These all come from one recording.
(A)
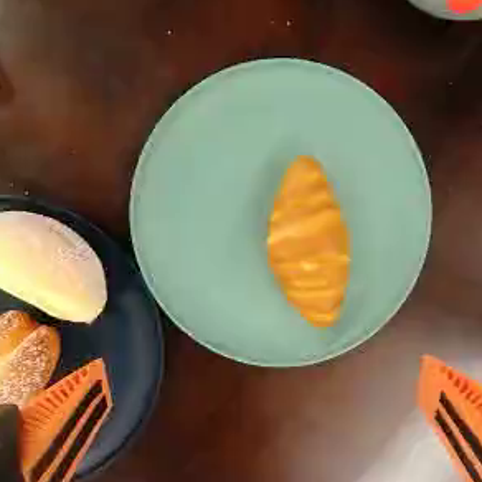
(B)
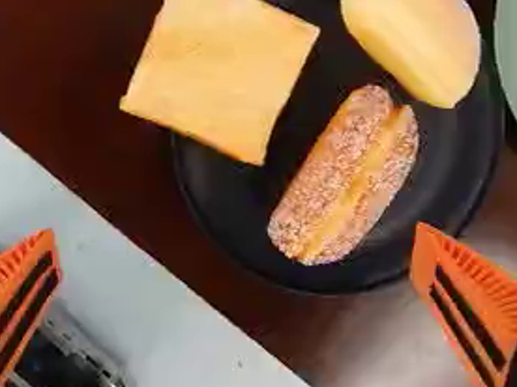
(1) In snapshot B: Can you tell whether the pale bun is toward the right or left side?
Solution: Right.
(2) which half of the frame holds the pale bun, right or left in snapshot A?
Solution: Left.
